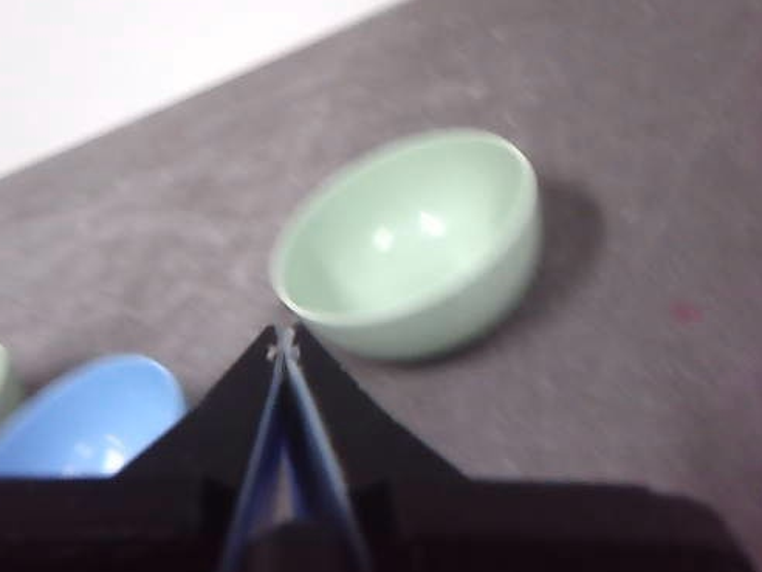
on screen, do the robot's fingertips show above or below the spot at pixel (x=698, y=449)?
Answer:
In the image, the robot's fingertips are above the spot at pixel (x=698, y=449).
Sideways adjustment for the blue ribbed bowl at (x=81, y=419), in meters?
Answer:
0.110 meters to the left, roughly.
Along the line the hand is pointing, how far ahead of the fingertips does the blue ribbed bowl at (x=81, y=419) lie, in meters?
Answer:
Something like 0.198 meters.
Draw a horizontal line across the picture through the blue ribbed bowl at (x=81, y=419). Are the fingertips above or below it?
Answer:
In the picture, the fingertips are above the blue ribbed bowl at (x=81, y=419).
